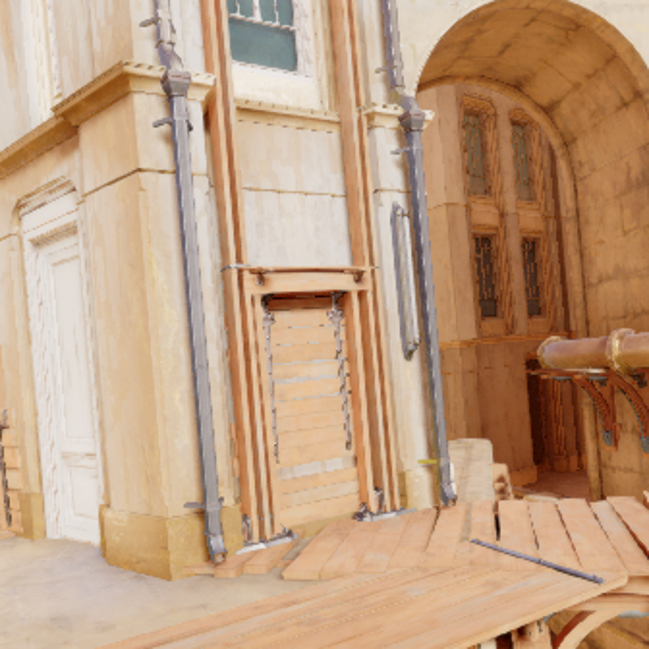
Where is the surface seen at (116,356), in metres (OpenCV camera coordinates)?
(-2.06, 0.33, 6.09)

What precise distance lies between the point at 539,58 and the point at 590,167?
6.92 feet

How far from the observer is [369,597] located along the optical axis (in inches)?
177

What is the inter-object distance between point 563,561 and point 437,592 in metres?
1.18

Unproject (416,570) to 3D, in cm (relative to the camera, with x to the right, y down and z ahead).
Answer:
(75, 204, 498)

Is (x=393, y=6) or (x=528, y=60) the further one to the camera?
(x=528, y=60)

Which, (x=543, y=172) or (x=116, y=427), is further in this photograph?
(x=543, y=172)

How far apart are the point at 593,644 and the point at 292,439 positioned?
8.23 metres

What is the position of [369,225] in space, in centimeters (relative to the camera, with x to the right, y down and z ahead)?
(51, -111, 710)

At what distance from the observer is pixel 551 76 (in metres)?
11.1

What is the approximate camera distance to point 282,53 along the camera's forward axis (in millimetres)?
7560

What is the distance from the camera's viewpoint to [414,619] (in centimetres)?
405

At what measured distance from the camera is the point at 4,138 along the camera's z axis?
8178mm

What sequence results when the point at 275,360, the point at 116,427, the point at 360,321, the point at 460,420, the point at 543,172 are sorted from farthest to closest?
the point at 543,172, the point at 460,420, the point at 360,321, the point at 275,360, the point at 116,427

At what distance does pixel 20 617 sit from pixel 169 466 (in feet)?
5.52

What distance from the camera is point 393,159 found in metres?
7.32

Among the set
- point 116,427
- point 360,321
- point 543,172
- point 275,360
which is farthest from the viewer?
point 543,172

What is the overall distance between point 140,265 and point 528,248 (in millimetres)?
17404

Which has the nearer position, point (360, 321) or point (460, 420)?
point (360, 321)

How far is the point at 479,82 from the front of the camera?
38.9 feet

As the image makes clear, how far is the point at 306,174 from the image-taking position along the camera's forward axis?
278 inches

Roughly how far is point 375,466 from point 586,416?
21.5 ft

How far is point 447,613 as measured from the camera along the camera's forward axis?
4.10 meters
